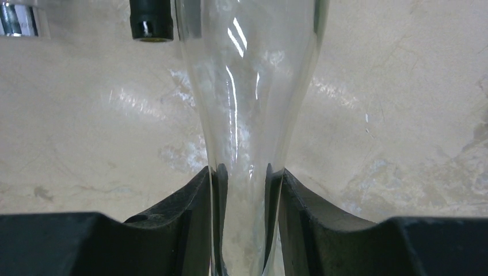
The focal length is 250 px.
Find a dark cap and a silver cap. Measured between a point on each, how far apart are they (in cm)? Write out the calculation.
Dark cap: at (151, 20), depth ≈ 17.7 cm
Silver cap: at (22, 17), depth ≈ 17.8 cm
Difference across the image ≈ 9.3 cm
Depth difference = 17.8 − 17.7 = 0.1 cm
Total distance = √(difference across the image² + depth difference²) = √(9.3² + 0.1²) = 9.3 cm
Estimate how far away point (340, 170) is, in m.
0.283
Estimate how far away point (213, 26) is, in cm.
22.8
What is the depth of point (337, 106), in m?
0.261
